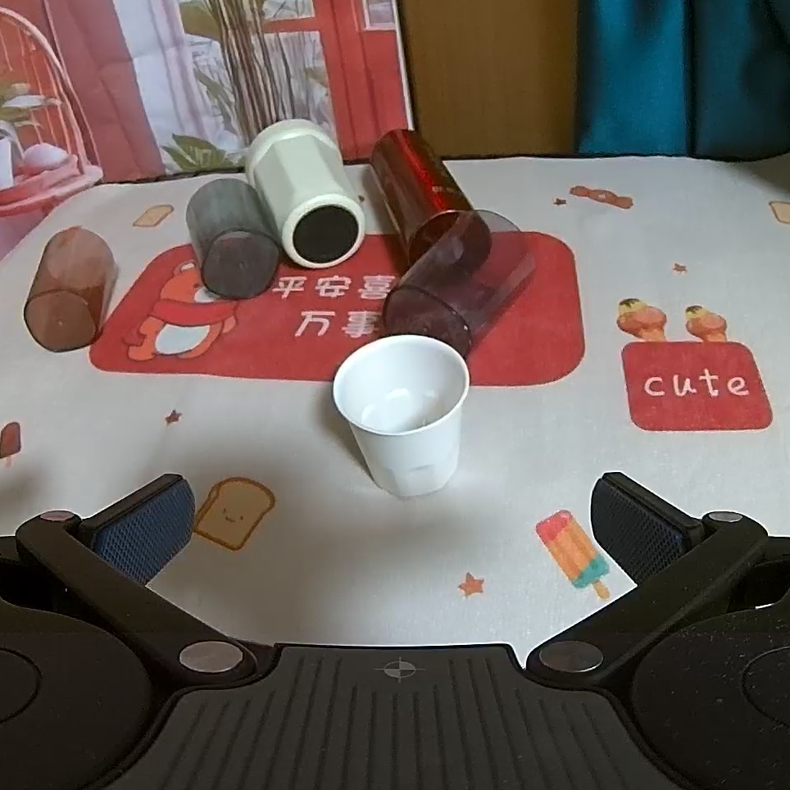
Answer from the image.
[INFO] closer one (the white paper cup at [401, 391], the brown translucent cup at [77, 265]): The white paper cup
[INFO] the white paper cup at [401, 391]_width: 0.060 m
